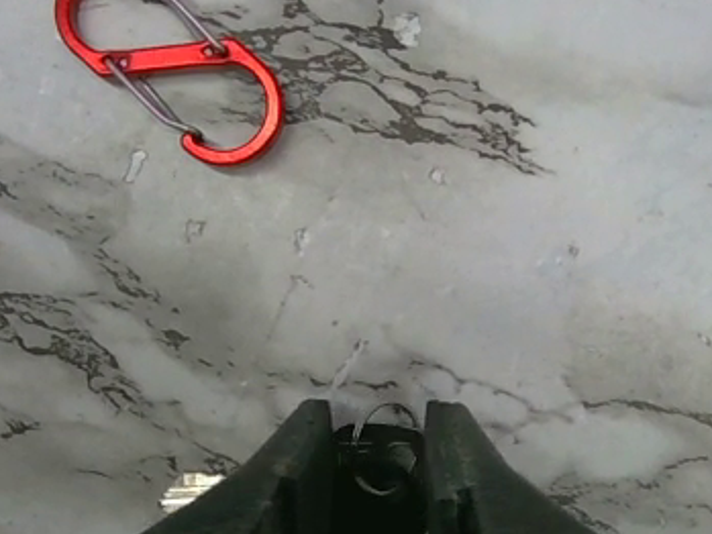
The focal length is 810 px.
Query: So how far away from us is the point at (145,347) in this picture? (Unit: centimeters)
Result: Roughly 16.0 centimeters
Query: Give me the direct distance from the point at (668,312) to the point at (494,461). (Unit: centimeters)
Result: Roughly 6.2 centimeters
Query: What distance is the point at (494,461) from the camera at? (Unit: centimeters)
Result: Roughly 10.9 centimeters
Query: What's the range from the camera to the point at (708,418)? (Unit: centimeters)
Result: Roughly 14.9 centimeters
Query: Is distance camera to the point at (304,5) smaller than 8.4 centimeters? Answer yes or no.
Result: No
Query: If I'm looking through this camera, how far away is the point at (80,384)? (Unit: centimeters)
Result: Roughly 16.1 centimeters
